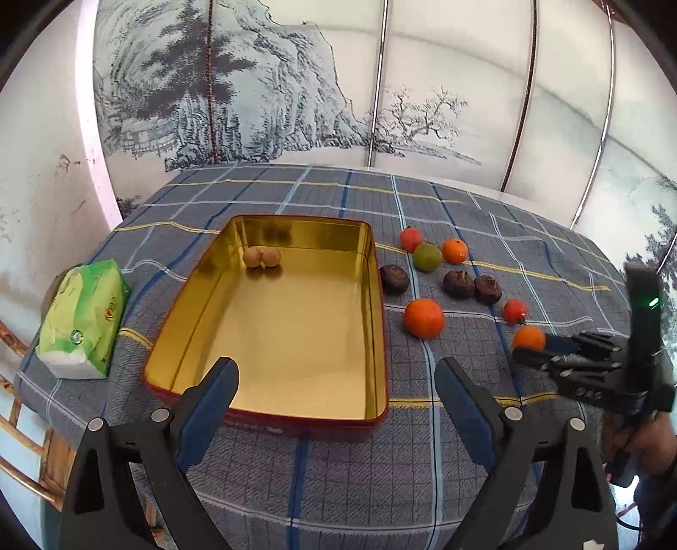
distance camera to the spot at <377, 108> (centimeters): 63.4
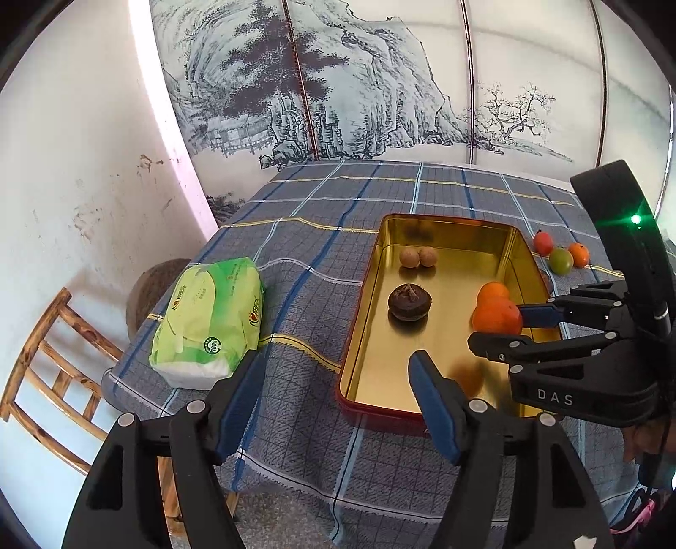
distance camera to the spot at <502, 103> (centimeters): 49.7
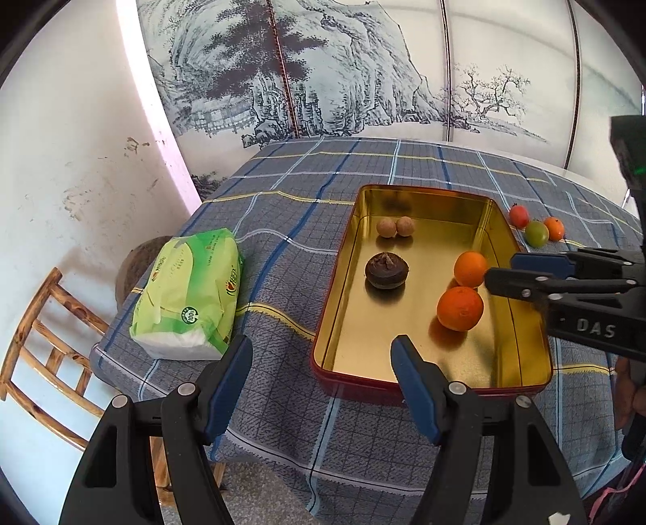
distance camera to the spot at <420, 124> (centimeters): 62.7
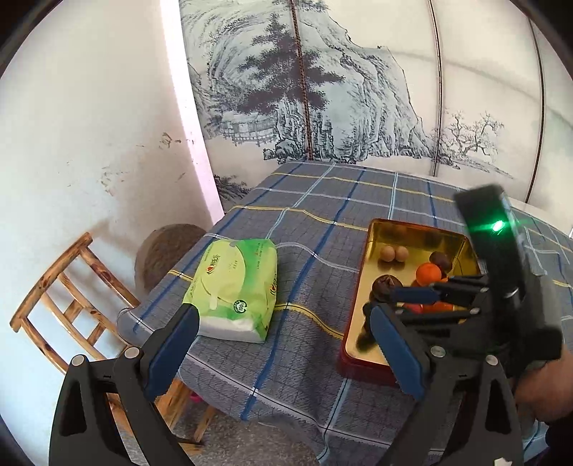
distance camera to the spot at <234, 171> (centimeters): 96.6
